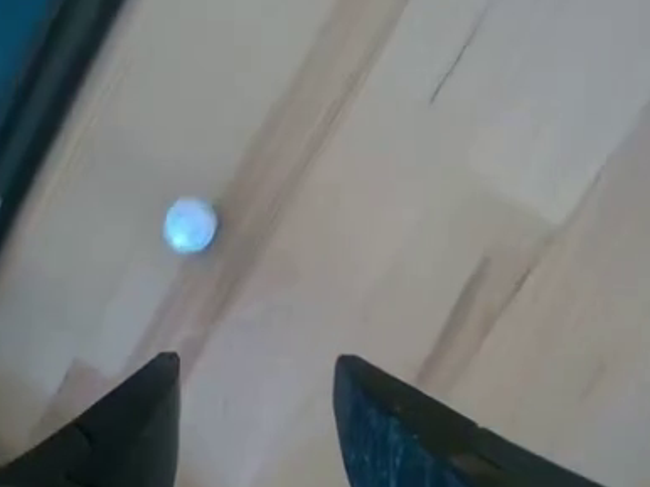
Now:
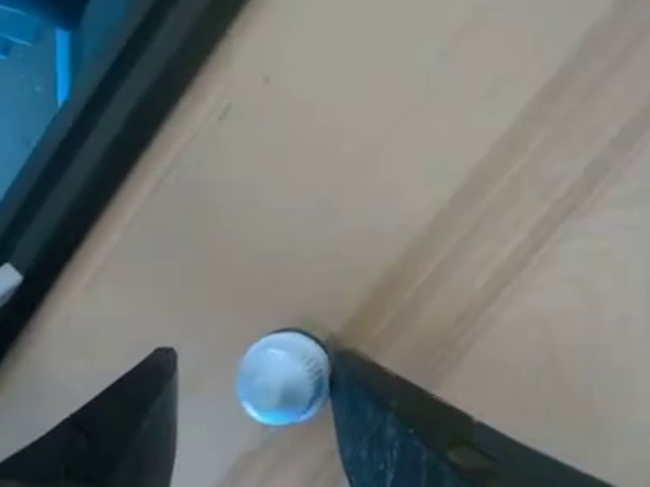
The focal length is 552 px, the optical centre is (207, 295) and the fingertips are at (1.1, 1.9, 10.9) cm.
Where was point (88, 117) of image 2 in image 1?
[28, 88]
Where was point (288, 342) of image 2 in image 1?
[188, 207]
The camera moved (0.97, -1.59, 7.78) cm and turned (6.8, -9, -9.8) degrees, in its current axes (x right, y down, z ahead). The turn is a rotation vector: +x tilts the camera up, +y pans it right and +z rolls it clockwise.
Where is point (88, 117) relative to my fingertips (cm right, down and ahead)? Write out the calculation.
Same point in image 1: (28, 88)
Lens distortion: small
Corrected for the turn = (28, 88) rotated by (-6.8, 9, 9.8) degrees = (154, 147)
Shift in x = 154 - 88 = 66 px
Pixels from centre = 154 - 207 = -53 px
Depth = (focal length * move right - pixels from centre * move ahead) / shift = (552 * 0.97 - (-53) * 7.78) / 66 = (535.44 - (-412.34)) / 66 = 947.78 / 66 = 14.4 cm
Right of the camera = (x - centre x) * depth / focal length = (88 - 207) * 14.4 / 552 = -3.1 cm
Down from the camera = (y - centre y) * depth / focal length = (117 - 295) * 14.4 / 552 = -4.6 cm
Offset = (right, down, depth) - fingertips = (-3.1, -4.6, 14.4) - (1.1, 1.9, 10.9) = (-4.2, -6.5, 3.5) cm
Between the fingers? no
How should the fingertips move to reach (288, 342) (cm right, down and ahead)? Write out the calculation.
Same point in image 1: (188, 207)
Lens distortion: small
Corrected for the turn = (188, 207) rotated by (-6.8, 9, 9.8) degrees = (284, 278)
Shift in y = 278 - 342 = -64 px
Pixels from centre = 278 - 295 = -17 px
Depth = (focal length * move down - pixels from centre * move ahead) / shift = (552 * (-1.59) - (-17) * 7.78) / (-64) = (-877.68 - (-132.26)) / (-64) = -745.42 / (-64) = 11.6 cm
Right of the camera = (x - centre x) * depth / focal length = (288 - 207) * 11.6 / 552 = 1.7 cm
Down from the camera = (y - centre y) * depth / focal length = (342 - 295) * 11.6 / 552 = 1.0 cm
Offset = (right, down, depth) - fingertips = (1.7, 1.0, 11.6) - (1.1, 1.9, 10.9) = (0.6, -0.9, 0.7) cm
Between the fingers? maybe
